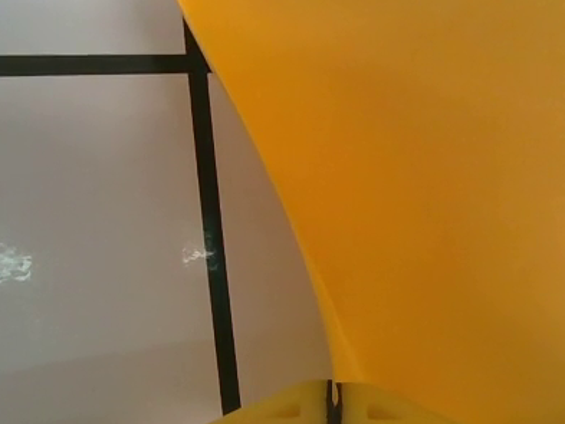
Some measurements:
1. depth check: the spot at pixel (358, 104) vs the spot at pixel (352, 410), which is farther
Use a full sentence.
In terms of distance to the camera, between the spot at pixel (358, 104) and the spot at pixel (352, 410) the larger belongs to the spot at pixel (358, 104).
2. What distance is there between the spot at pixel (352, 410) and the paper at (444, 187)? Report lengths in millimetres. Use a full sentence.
As the crow flies, the spot at pixel (352, 410) to the paper at (444, 187) is 46 mm.
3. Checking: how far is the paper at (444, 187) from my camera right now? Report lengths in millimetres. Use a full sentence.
The estimated depth of the paper at (444, 187) from the camera is 104 mm.
